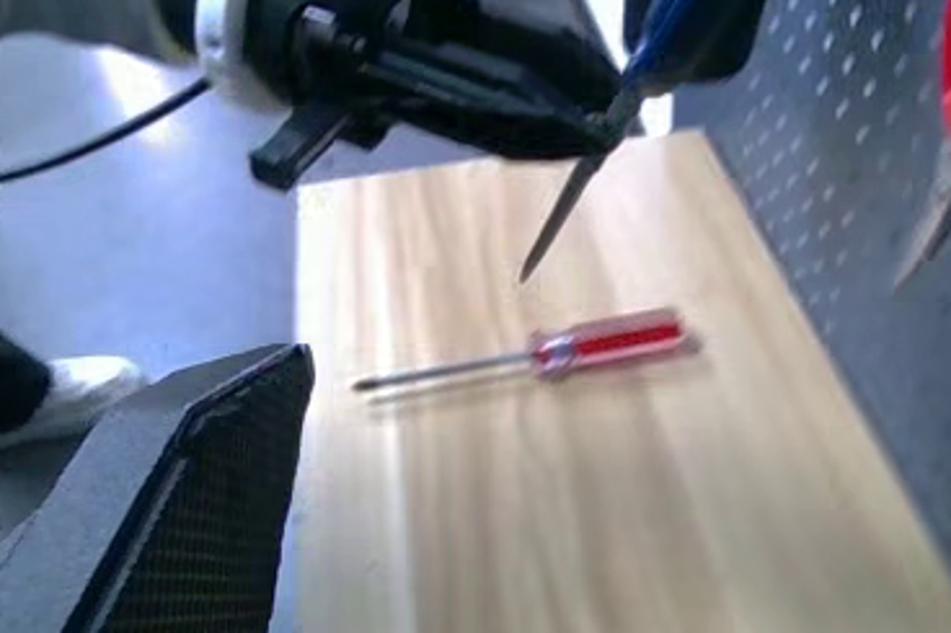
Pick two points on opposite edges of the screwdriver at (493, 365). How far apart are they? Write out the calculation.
Actual span ≈ 18.3 cm
Endpoints: (359, 392), (686, 327)
Span in the image = √((686 − 359)² + (392 − 327)²) = 333 px
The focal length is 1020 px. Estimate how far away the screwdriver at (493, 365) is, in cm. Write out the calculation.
Depth = focal length × actual span ÷ span in the image = 1020 × 18.3 ÷ 333 = 56.1 cm
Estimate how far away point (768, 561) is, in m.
0.46
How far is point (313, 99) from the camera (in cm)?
30.4
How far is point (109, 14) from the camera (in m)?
0.33
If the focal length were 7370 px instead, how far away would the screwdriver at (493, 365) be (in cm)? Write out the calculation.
Depth = focal length × actual span ÷ span in the image = 7370 × 18.3 ÷ 333 = 405.0 cm
